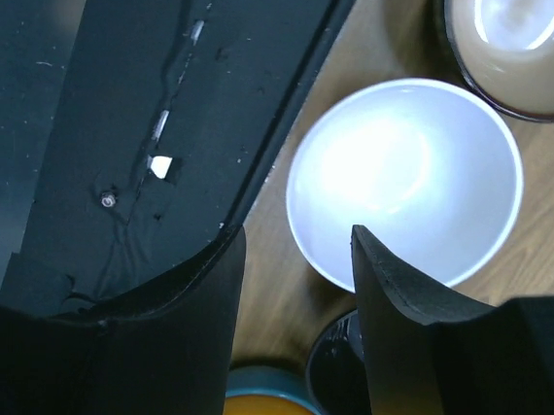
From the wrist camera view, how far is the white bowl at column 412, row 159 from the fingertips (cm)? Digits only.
11.5

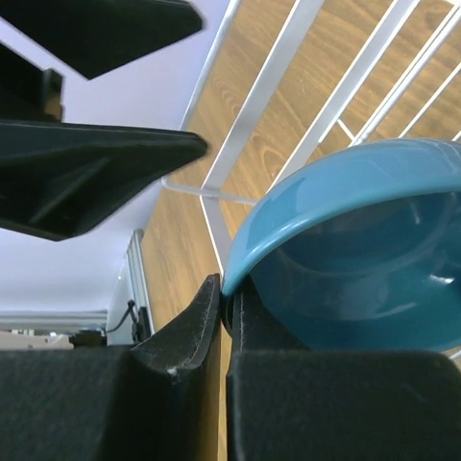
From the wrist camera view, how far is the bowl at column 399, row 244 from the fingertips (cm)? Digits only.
7.9

